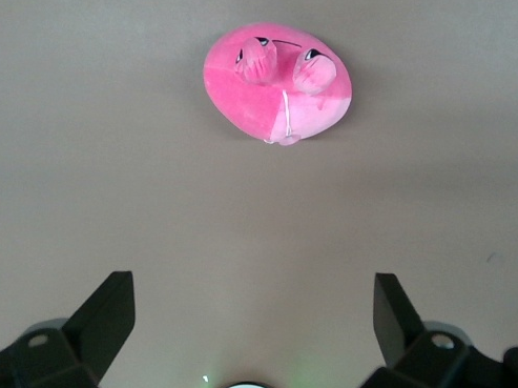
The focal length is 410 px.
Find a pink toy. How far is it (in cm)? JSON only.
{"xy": [274, 80], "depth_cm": 46.6}
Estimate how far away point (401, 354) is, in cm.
11.7
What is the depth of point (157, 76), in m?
0.596
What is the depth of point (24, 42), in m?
0.594
